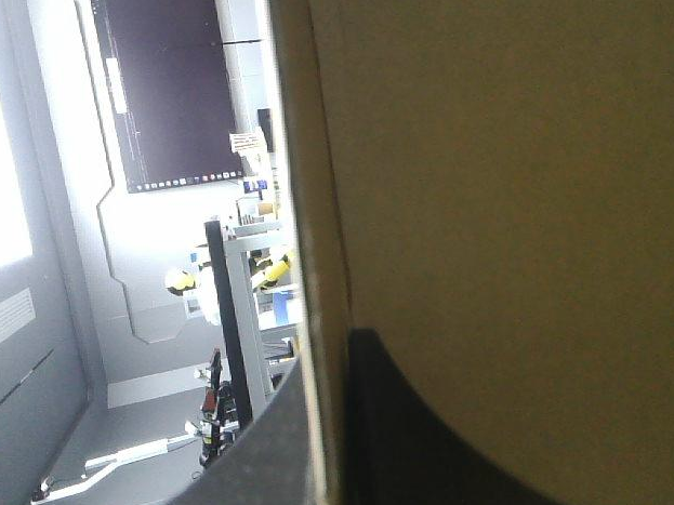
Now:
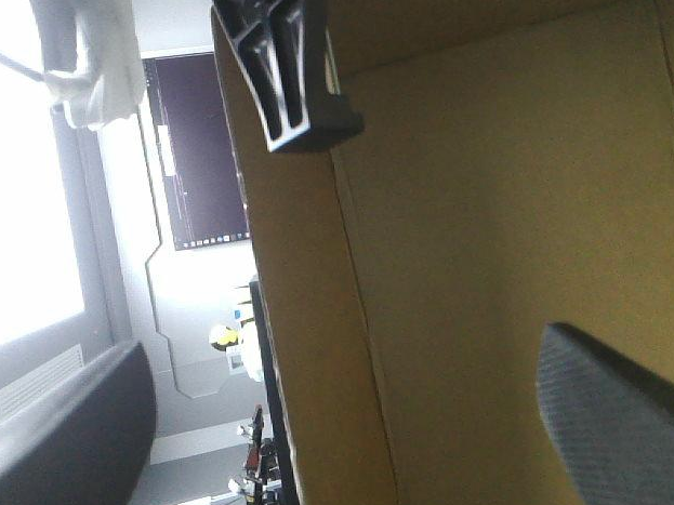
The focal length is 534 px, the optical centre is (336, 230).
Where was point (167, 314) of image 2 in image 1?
[121, 258]
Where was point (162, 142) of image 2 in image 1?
[112, 76]
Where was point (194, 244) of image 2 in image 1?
[148, 187]
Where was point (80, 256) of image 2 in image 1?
[25, 197]
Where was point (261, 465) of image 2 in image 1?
[218, 407]
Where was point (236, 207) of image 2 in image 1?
[192, 147]
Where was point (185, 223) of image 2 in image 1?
[138, 164]
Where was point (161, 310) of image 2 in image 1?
[115, 255]
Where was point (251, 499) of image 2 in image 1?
[208, 440]
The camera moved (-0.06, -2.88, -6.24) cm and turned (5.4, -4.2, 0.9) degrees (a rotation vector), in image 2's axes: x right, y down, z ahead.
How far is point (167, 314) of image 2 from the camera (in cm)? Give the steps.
Match in image 1: (121, 258)
Lens distortion: small
Corrected for the turn = (121, 258) rotated by (-5.4, 4.2, -0.9) degrees = (164, 311)
Shift in x = 164 - 167 = -3 px, too small to triangulate
Depth by eye ~ 445.4 cm
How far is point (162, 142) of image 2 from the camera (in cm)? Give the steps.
Match in image 1: (112, 76)
Lens distortion: small
Corrected for the turn = (112, 76) rotated by (-5.4, 4.2, -0.9) degrees = (159, 136)
Shift in y = 136 - 142 = -6 px, too small to triangulate
Depth by eye ~ 443.2 cm
